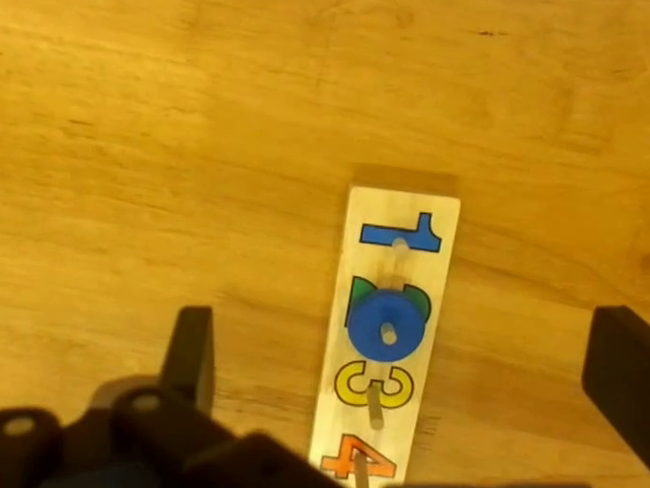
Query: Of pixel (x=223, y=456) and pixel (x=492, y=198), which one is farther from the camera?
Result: pixel (x=492, y=198)
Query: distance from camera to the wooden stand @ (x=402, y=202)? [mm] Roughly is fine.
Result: 350 millimetres
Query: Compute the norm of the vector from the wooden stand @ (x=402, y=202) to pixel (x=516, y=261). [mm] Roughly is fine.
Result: 69 millimetres
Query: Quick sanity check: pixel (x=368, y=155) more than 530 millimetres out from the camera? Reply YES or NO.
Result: NO
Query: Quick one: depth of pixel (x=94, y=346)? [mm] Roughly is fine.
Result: 367 millimetres
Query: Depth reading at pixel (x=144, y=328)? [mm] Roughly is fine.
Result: 365 millimetres
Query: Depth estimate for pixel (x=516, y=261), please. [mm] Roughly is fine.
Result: 367 millimetres
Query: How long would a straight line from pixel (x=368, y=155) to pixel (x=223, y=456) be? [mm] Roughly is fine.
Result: 268 millimetres
